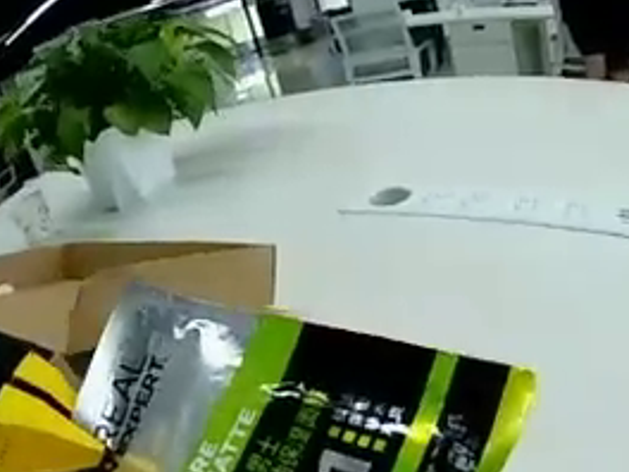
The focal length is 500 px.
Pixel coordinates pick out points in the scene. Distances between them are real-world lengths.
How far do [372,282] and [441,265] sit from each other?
0.166ft

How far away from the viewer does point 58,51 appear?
1.928 feet

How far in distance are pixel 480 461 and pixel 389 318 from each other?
0.20 meters

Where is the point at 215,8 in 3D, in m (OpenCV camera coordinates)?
(-1.246, -2.954, 5.850)

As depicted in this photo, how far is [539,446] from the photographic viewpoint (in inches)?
7.62

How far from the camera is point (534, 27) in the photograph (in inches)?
111.71

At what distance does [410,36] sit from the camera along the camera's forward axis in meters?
3.05

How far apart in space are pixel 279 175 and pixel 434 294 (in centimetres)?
35.9

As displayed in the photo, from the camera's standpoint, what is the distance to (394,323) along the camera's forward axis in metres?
0.30

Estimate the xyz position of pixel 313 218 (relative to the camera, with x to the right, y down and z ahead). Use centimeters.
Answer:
(-0.1, -1.7, 48.5)

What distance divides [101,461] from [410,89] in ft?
3.00

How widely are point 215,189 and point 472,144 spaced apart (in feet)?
1.09

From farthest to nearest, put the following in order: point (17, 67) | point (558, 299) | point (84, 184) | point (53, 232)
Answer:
point (17, 67), point (84, 184), point (53, 232), point (558, 299)

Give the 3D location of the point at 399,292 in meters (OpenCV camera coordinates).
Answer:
(0.057, 0.037, 0.334)

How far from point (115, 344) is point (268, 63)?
5.69 m

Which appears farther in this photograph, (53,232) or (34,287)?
(53,232)

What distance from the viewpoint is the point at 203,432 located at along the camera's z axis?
15.0cm

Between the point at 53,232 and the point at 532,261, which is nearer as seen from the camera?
the point at 532,261

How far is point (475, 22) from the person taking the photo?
108.66 inches

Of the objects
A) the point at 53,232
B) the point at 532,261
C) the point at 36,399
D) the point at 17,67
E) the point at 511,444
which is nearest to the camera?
the point at 511,444

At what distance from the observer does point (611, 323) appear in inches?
9.93

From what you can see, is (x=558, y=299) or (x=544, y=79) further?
(x=544, y=79)

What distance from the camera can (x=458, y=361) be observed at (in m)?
0.13
